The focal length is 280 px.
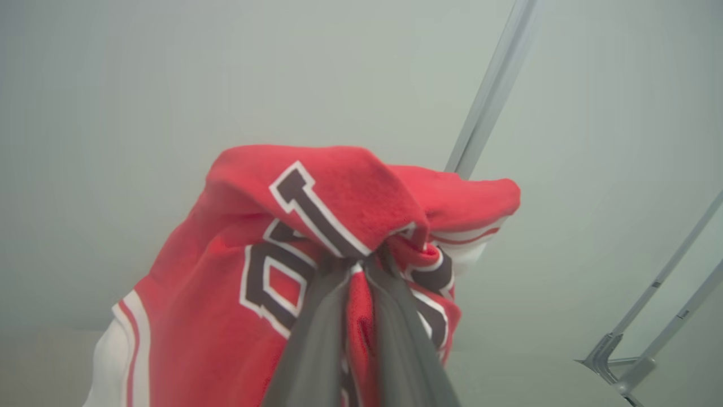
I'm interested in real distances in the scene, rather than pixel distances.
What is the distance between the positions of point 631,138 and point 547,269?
1.366 ft

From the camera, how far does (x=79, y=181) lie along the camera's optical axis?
454 mm

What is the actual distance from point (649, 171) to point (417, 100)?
0.749 m

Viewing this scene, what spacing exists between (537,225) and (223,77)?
0.807 m

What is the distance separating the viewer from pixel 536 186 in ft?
2.299

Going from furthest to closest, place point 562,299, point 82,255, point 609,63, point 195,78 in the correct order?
1. point 562,299
2. point 609,63
3. point 82,255
4. point 195,78

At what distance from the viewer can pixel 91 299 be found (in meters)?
0.542

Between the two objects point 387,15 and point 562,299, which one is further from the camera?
point 562,299

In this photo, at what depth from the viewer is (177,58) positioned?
41.9 cm

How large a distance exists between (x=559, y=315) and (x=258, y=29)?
1.180m

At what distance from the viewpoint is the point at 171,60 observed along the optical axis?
1.370 ft

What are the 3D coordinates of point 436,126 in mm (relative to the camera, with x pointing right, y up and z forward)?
(156, 143, 574)

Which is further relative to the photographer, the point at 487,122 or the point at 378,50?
the point at 487,122

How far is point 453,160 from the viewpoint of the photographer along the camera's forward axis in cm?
62.1

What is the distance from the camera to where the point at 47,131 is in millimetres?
413

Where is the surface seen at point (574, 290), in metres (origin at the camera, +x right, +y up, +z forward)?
(0.697, -0.307, 0.898)

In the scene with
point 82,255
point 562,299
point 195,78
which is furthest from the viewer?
point 562,299

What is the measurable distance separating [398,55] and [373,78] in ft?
0.193

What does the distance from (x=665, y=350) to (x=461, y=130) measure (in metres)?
1.102

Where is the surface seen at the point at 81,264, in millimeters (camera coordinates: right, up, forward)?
(-528, -128, 510)

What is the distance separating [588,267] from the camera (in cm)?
86.4

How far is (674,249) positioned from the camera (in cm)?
93.1
